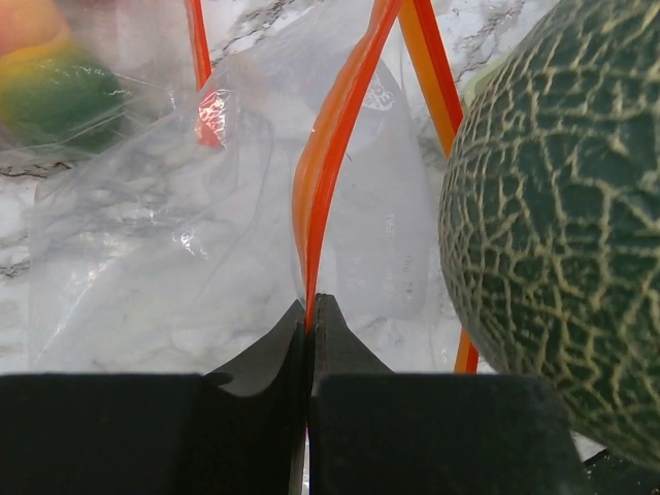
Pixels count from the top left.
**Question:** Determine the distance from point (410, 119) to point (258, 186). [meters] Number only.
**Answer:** 0.150

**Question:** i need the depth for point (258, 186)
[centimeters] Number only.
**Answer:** 32.4

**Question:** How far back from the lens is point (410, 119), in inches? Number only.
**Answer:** 14.2

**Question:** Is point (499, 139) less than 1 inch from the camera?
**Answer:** no

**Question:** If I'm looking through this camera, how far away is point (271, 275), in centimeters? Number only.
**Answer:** 31.2

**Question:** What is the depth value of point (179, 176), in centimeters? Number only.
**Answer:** 31.5

